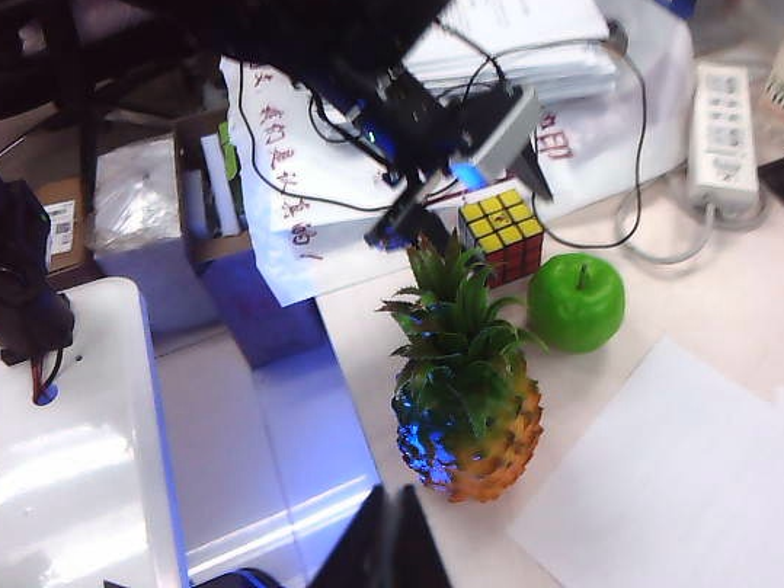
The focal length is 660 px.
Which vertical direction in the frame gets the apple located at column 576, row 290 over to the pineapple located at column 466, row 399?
down
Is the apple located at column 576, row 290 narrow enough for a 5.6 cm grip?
Nope.
